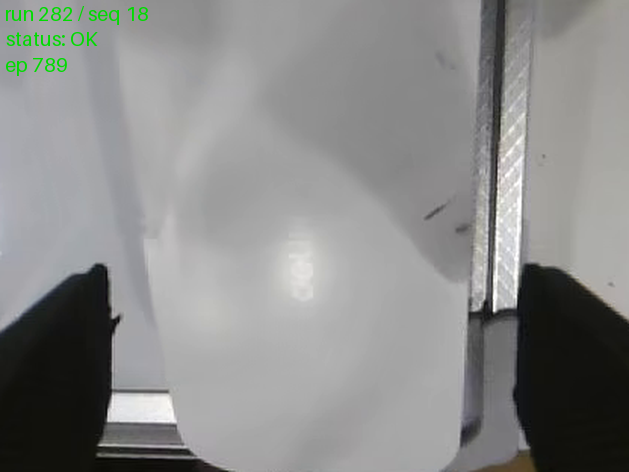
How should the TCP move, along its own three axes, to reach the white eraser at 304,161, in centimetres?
left 0.0, up 2.0, forward 1.7
